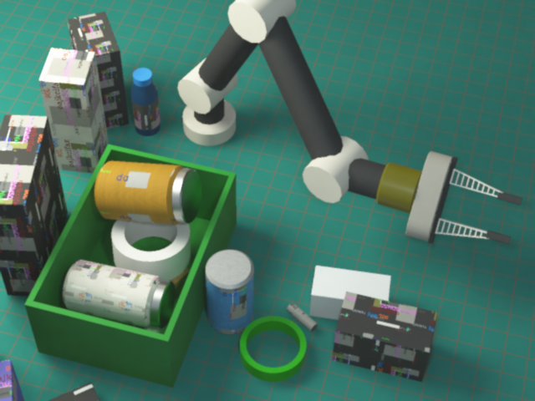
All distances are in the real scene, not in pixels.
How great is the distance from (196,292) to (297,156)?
362mm

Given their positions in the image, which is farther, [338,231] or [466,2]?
[466,2]

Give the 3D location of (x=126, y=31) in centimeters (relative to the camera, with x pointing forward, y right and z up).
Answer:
(189.9, -25.7, 30.9)

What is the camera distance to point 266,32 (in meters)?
1.44

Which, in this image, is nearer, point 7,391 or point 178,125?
point 7,391

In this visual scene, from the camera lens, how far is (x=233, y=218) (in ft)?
5.21

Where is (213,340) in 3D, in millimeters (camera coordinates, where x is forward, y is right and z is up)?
(1484, -77, -199)

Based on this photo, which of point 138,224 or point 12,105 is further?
point 12,105

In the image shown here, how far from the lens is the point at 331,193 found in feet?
4.85

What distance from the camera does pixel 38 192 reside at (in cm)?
142.7

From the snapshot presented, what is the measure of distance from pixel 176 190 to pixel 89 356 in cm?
25.9

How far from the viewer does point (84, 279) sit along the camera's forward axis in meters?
1.43

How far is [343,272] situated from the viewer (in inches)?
58.88

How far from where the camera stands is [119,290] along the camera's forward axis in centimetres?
141.8

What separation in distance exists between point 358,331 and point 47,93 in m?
0.58

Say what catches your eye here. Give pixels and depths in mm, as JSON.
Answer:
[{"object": "jar", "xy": [148, 192], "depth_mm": 1439}]

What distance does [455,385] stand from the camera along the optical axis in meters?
1.44

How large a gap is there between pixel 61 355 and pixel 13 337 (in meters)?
0.08
